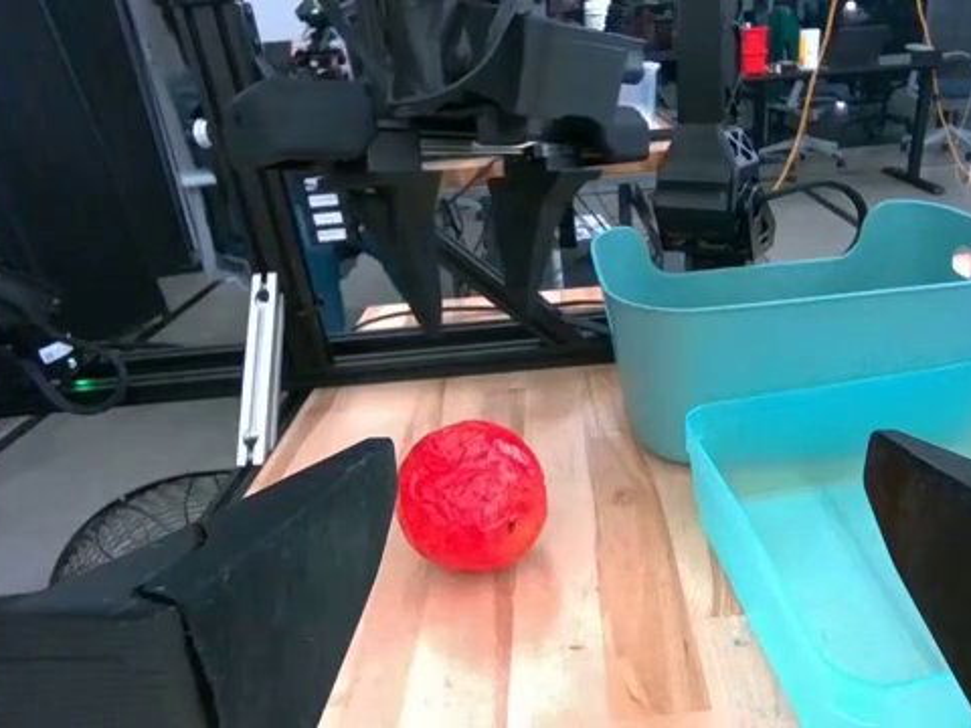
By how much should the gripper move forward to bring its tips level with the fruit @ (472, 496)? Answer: 18.3 centimeters in the pointing direction.
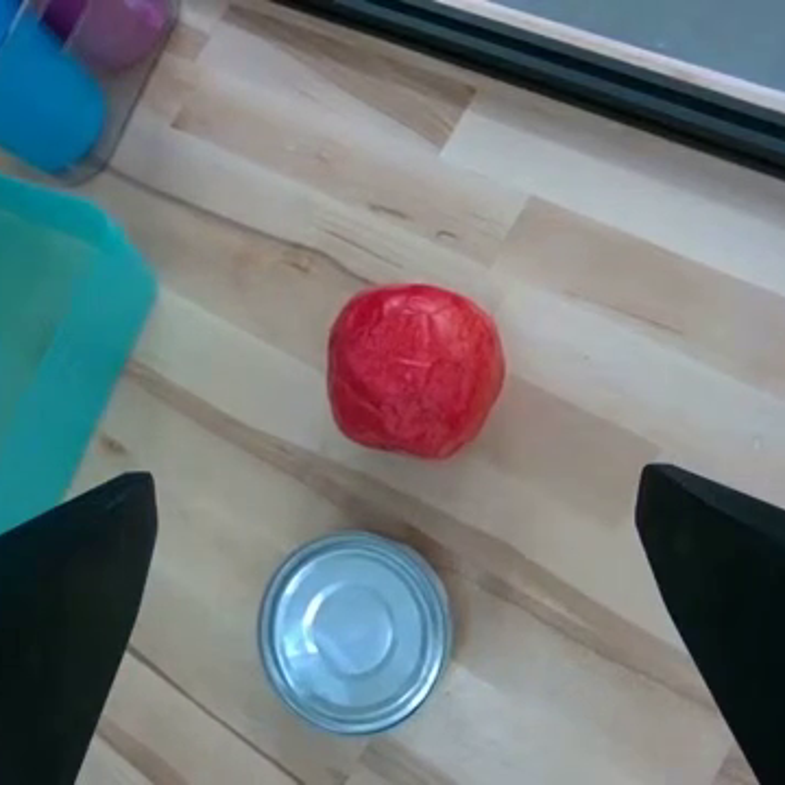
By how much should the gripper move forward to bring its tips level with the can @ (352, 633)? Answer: 15.4 centimeters in the pointing direction.
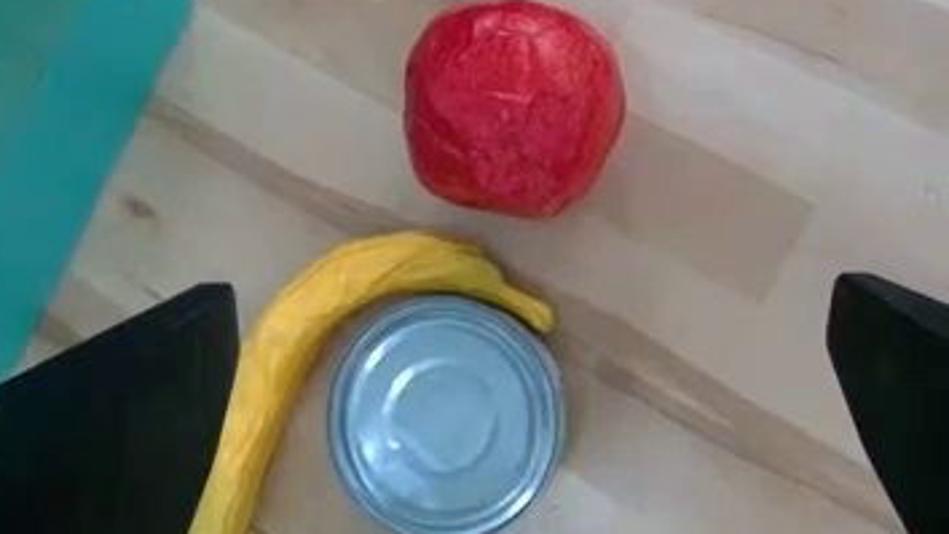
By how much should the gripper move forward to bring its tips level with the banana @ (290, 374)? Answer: 18.6 centimeters in the pointing direction.
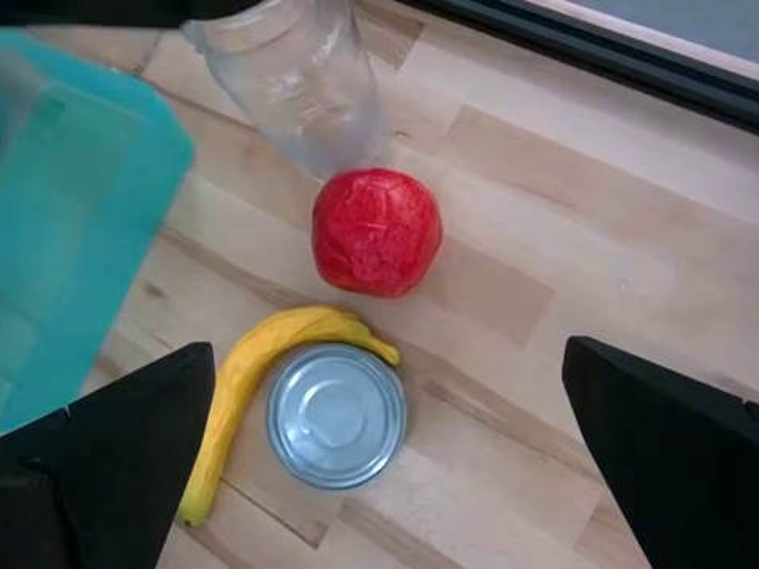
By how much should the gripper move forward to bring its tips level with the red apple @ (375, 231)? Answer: 17.3 centimeters in the pointing direction.
